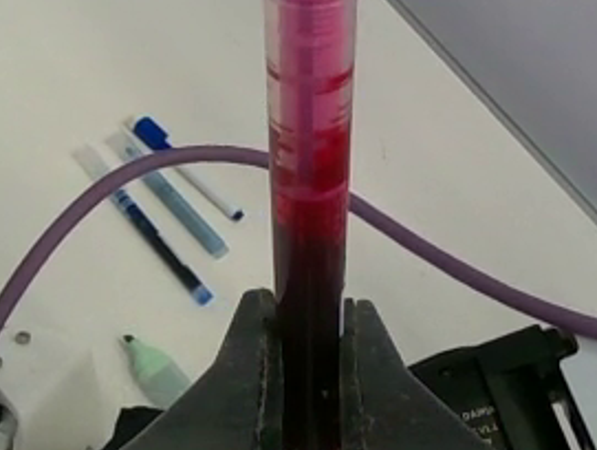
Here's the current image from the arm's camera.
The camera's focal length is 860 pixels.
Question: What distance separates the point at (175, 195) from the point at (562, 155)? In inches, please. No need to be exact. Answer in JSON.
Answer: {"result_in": 20}

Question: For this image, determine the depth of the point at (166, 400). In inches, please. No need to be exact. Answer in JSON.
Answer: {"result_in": 20}

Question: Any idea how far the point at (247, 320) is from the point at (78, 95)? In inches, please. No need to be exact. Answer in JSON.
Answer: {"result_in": 21}

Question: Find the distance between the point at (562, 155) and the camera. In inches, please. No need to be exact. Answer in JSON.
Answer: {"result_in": 37}

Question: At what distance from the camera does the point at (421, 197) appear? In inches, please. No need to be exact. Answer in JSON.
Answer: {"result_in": 29}

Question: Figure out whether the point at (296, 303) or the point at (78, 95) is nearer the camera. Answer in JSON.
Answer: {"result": "point at (296, 303)"}

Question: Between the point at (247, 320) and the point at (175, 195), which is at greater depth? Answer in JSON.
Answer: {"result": "point at (175, 195)"}

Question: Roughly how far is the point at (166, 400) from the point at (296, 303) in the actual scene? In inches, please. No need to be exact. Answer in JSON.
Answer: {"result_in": 16}

